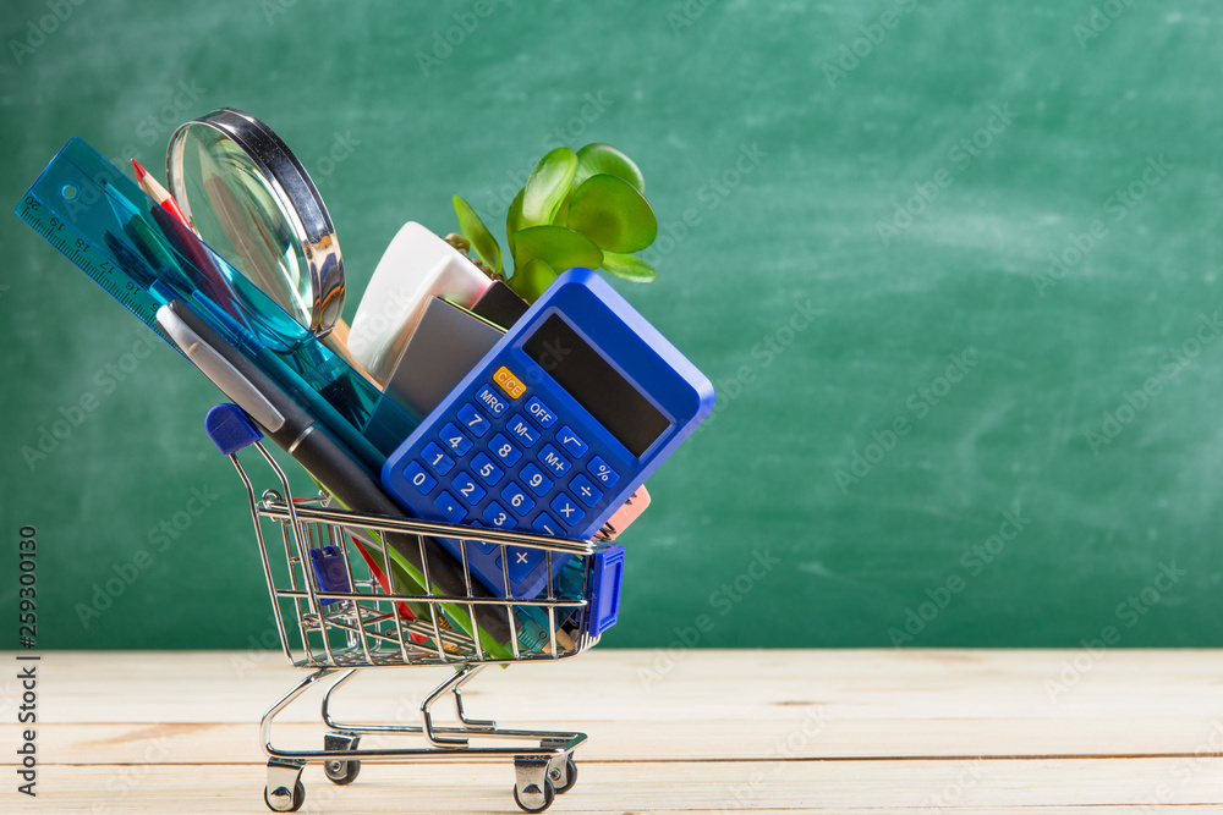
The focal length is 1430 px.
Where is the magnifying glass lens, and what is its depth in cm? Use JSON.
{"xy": [242, 219], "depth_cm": 43.3}
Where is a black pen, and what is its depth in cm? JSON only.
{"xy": [318, 453], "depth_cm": 41.2}
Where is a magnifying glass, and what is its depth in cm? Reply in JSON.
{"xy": [261, 215], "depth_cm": 42.5}
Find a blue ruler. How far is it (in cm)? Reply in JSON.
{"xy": [199, 281], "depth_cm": 41.6}
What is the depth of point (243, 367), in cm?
41.2
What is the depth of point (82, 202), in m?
0.404
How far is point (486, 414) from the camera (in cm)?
41.5
